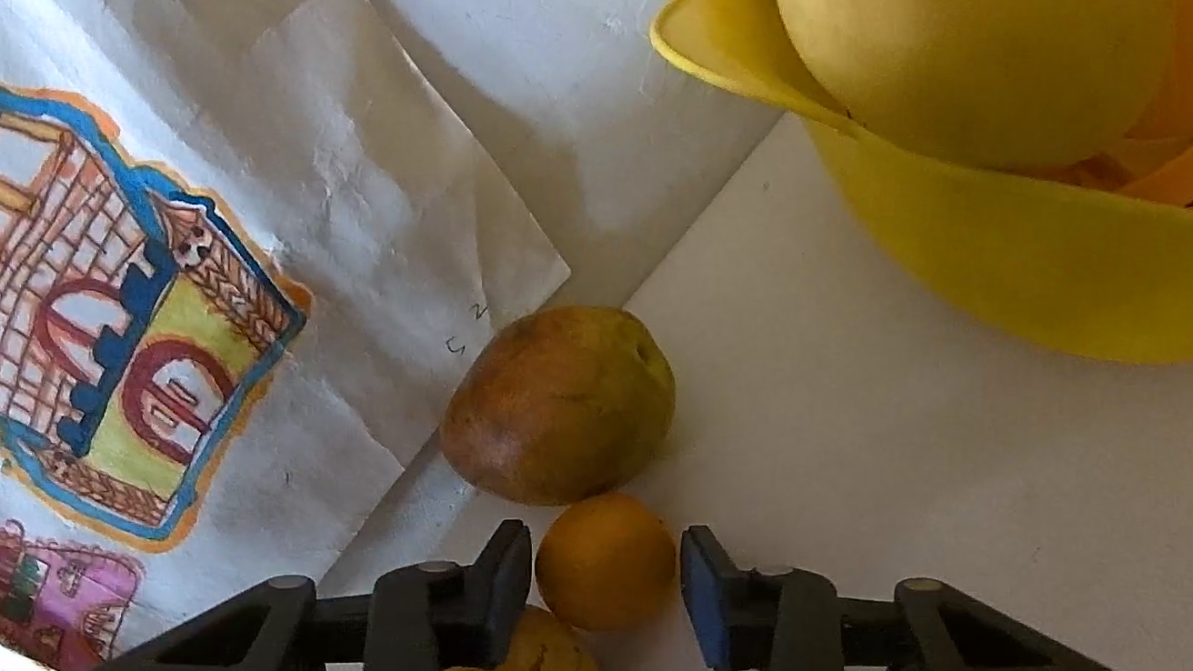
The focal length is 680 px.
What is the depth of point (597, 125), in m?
0.188
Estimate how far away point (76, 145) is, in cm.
9.8
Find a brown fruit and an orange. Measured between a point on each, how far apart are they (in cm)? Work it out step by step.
Brown fruit: at (563, 406), depth: about 15.9 cm
Orange: at (608, 558), depth: about 15.4 cm
Difference across the image: about 3.7 cm
Depth difference = 15.9 - 15.4 = 0.5 cm
Total distance = sqrt(difference across the image^2 + depth difference^2) = sqrt(3.7^2 + 0.5^2) = 3.7 cm
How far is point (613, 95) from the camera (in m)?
0.186
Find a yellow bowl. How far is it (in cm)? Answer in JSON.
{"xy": [1078, 272], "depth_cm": 9.4}
